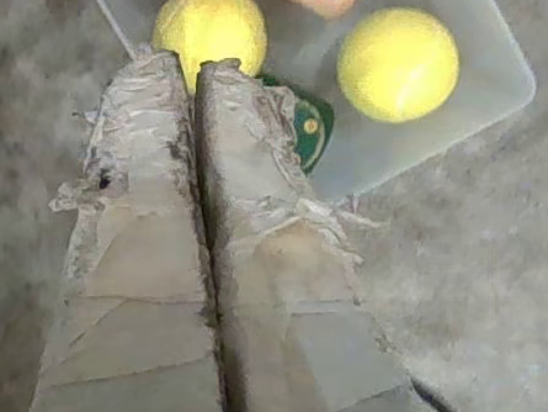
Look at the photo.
Operator: What's the distance to the spot at (512, 392) from the camera position?
Robot: 60.7 cm
Operator: distance camera the spot at (28, 270)
Robot: 52.3 cm
Operator: depth of the spot at (450, 363)
Robot: 59.0 cm
Operator: How far back from the lens is the spot at (42, 226)?
Robot: 51.6 cm
